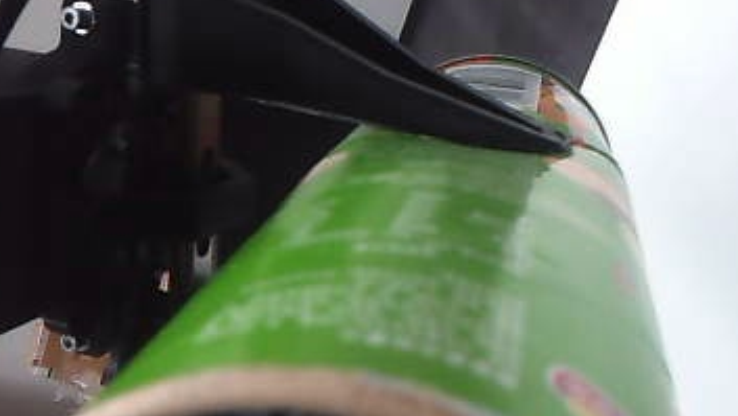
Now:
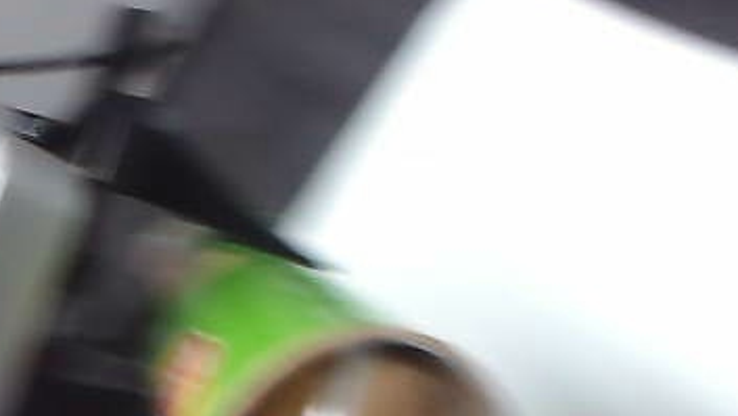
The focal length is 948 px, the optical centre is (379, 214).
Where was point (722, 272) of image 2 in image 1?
out of view
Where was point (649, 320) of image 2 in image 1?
out of view
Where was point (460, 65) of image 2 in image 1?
out of view
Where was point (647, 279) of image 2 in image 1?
out of view
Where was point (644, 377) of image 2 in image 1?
out of view
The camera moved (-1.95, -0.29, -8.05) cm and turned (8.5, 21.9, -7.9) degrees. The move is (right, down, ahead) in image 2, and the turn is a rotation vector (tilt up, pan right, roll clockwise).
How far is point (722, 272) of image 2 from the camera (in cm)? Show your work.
Match in image 1: out of view, so can't triangulate
Depth ≈ 36.2 cm
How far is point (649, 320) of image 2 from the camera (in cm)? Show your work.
Match in image 1: out of view, so can't triangulate
Depth ≈ 37.7 cm
